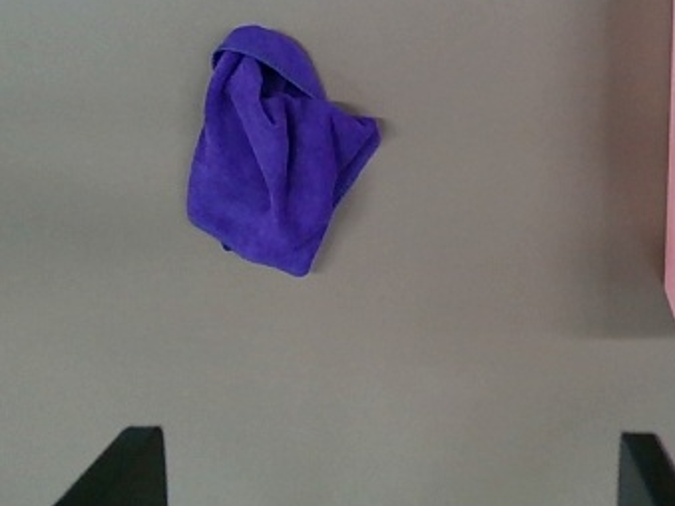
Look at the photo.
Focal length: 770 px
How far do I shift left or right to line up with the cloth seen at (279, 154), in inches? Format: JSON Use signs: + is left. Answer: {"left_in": 4.3}
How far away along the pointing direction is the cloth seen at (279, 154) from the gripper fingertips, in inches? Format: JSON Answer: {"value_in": 15.5}
